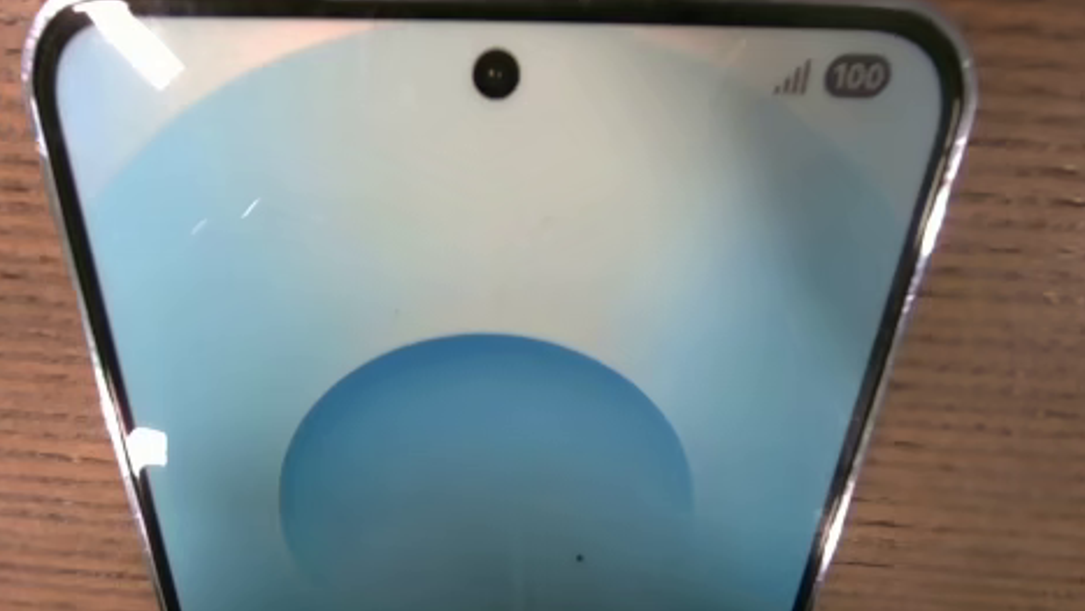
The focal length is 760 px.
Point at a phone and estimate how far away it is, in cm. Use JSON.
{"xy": [503, 240], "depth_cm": 6.3}
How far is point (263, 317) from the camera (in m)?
0.065
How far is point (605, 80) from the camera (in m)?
0.058
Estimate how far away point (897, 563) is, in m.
0.090
